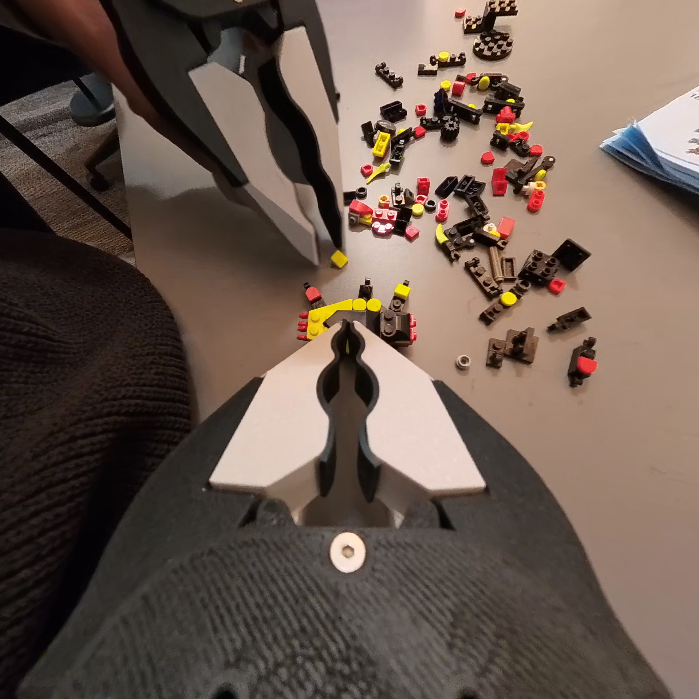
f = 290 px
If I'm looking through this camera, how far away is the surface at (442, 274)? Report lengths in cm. around 18.8 cm
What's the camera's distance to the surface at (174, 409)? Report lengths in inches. around 5.9 in
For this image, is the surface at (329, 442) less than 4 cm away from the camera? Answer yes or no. no
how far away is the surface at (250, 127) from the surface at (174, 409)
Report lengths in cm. around 13.9 cm
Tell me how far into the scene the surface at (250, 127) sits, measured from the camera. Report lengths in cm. around 13.1 cm
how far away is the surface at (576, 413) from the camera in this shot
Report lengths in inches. around 6.1 in
